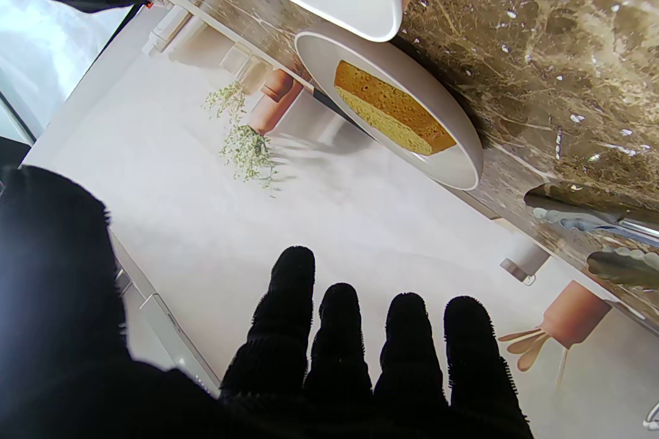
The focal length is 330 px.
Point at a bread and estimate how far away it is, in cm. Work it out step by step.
Pixel: (384, 105)
Edges: (335, 71), (445, 149)
Apparent size = √((445 − 335)² + (149 − 71)²) = 135 px
True size ≈ 15.5 cm
Distance = focal length × true size / apparent size = 330 × 15.5 / 135 = 37.9 cm
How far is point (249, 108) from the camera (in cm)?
85.9
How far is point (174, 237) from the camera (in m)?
0.861
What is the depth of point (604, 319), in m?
0.549
